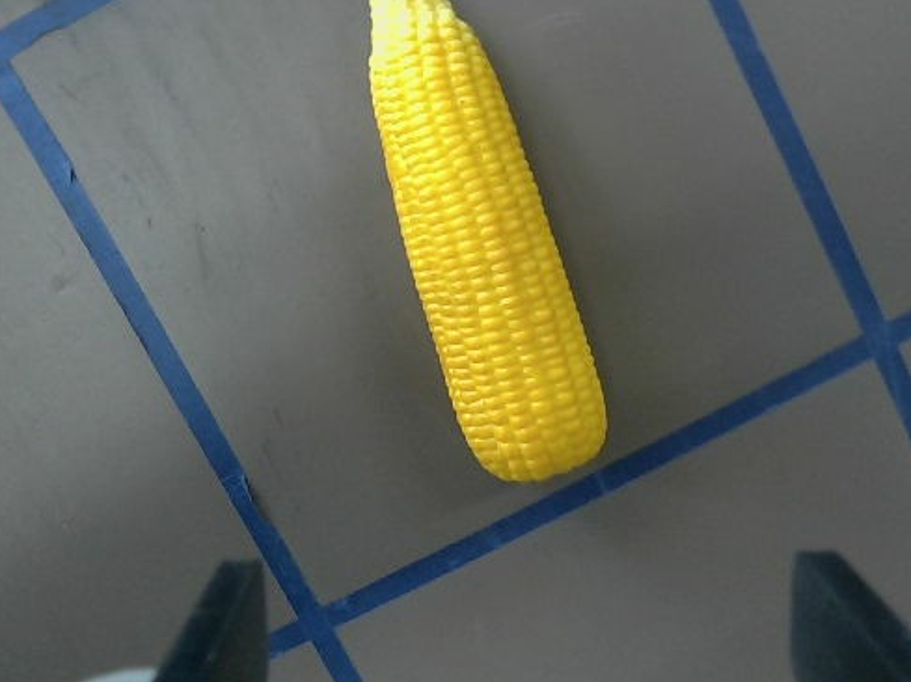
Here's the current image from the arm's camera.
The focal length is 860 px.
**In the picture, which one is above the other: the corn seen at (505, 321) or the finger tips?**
The corn seen at (505, 321).

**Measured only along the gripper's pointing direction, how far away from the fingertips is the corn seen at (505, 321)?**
11.4 cm.

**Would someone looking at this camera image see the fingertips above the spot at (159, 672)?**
Yes.

